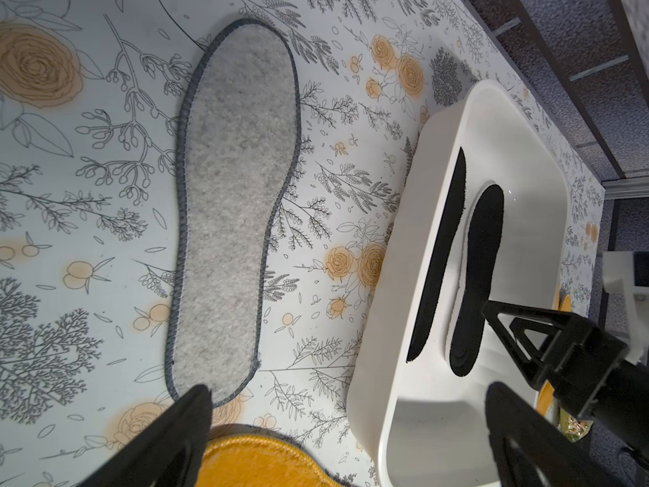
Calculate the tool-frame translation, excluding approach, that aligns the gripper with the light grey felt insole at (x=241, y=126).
3.0 inches to the left, then 2.4 inches up.
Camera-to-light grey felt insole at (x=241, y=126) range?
8.2 inches.
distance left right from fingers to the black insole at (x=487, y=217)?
7.3 inches to the right.
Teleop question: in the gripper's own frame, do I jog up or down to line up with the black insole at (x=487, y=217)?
Down.
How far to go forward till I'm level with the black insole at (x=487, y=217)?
10.8 inches.
